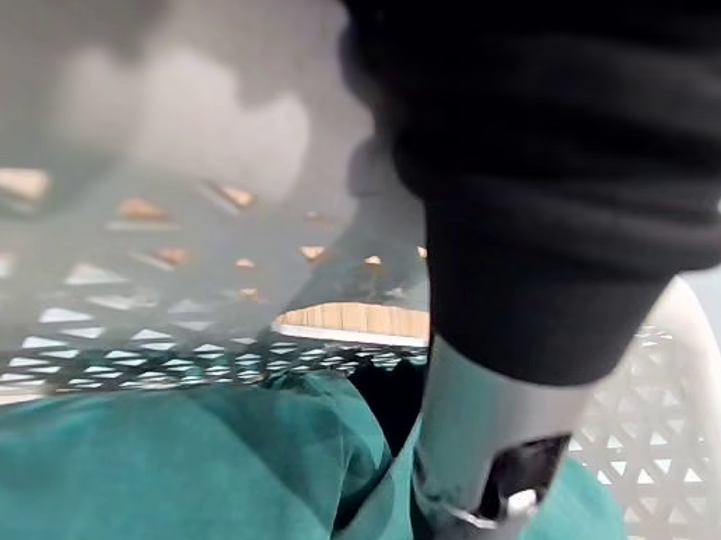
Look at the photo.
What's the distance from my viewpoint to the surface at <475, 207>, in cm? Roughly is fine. About 6 cm from the camera.
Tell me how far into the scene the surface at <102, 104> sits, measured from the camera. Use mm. 51 mm or so.
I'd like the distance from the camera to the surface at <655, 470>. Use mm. Close to 159 mm.
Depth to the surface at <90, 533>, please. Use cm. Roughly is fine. It's 9 cm away.
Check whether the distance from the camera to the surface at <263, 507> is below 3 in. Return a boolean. false
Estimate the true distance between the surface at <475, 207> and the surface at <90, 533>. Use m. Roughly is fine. roughly 0.10 m
